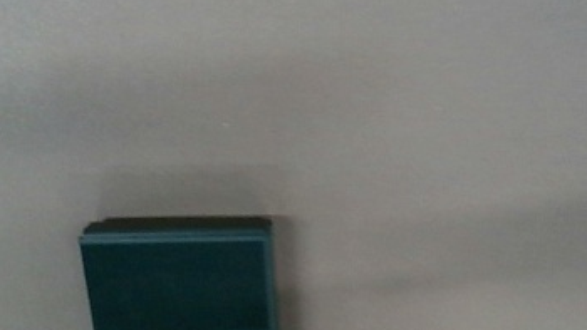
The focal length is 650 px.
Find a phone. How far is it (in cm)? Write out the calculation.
Position in the image: (185, 320)
Edge pixels: (93, 322), (277, 317)
Size in pixels = sqrt((277 - 93)**2 + (322 - 317)**2) = 184 px
Actual size ~ 6.9 cm
Distance from the camera = focal length * actual size / size in pixels = 650 * 6.9 / 184 = 24.4 cm
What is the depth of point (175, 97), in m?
0.236
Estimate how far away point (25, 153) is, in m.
0.244
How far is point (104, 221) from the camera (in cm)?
24.8
